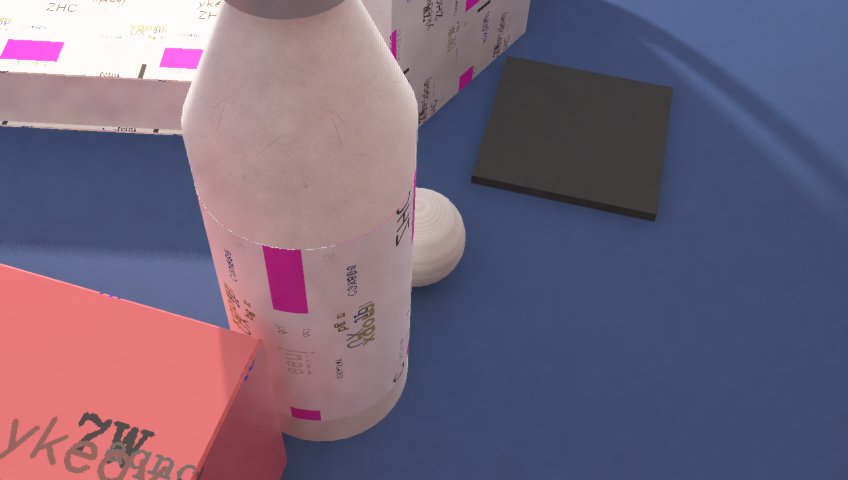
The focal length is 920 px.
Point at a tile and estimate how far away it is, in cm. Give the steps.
Pixel: (576, 138)
Endpoints: (489, 118), (664, 154)
Apparent span = √((664 − 489)² + (154 − 118)²) = 179 px
True span ≈ 7.2 cm
Distance = focal length × true span ÷ apparent span = 920 × 7.2 ÷ 179 = 37.0 cm
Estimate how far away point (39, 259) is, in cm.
33.6
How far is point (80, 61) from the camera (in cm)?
35.5
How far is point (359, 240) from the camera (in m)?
0.218
